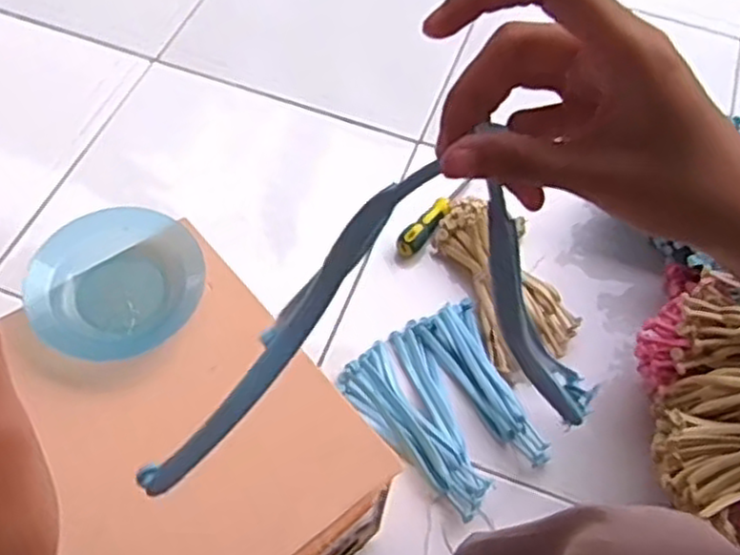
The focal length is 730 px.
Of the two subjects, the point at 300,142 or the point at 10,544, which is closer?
the point at 10,544

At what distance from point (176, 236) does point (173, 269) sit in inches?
1.05

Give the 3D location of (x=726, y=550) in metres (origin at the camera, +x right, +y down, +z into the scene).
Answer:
(0.167, 0.128, 0.343)

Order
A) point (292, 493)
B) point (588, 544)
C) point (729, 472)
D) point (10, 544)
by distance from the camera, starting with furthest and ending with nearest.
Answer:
point (729, 472) → point (292, 493) → point (588, 544) → point (10, 544)

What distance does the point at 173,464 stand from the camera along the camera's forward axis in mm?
302

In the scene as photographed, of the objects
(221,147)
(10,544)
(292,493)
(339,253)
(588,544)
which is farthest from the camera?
(221,147)

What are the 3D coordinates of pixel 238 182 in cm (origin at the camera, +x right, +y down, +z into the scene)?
(-19.1, -13.9, 107.1)

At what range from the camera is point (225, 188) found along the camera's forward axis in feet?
3.510

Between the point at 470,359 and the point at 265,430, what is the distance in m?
0.321

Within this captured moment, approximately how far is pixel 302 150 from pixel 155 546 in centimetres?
68.9

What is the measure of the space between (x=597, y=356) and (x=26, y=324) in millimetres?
720

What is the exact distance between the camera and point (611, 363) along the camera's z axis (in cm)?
95.6

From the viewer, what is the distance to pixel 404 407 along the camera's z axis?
77.1 centimetres

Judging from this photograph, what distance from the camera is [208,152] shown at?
41.54 inches

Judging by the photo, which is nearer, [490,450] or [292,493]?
[292,493]

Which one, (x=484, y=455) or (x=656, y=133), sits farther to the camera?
(x=484, y=455)

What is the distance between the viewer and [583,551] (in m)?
0.376

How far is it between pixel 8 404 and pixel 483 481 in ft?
1.862

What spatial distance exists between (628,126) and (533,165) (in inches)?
1.26

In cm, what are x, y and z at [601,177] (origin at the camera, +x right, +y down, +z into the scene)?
(7.6, -3.3, 24.0)

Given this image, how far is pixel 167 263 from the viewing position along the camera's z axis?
1.852 ft

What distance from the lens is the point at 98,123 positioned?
1.012 m

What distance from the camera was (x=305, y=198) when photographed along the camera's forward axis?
1.087 metres
